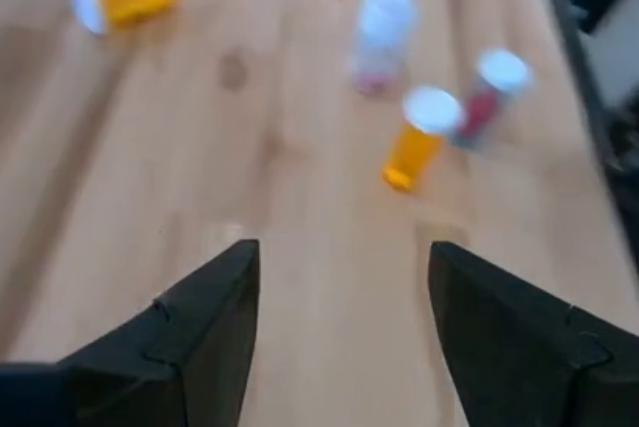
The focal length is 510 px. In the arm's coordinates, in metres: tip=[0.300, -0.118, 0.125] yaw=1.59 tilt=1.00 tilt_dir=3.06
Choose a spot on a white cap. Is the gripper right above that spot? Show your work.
White cap: at (431, 108)
Where the gripper would land: (280, 413)
Error right in the picture ~ 0.065 m
Error up in the picture ~ 0.132 m
Picture right, in the arm's axes = (cos(yaw), sin(yaw)) = (cos(1.59), sin(1.59)) = (-0.019, 1.000)
Picture up, in the arm's axes = (-sin(yaw), cos(yaw)) = (-1.000, -0.019)
Move = error right * picture right + error up * picture up = 0.065 * (-0.019, 1.000) + 0.132 * (-1.000, -0.019) = (-0.133, 0.062) m
Target = tip + move = (0.300, -0.118) + (-0.133, 0.062) = (0.167, -0.056) m
Distance to move = sqrt((-0.133)**2 + 0.062**2) = 0.147 m
Lined up (within 0.02 m)? 0.147 >= 0.02, so no
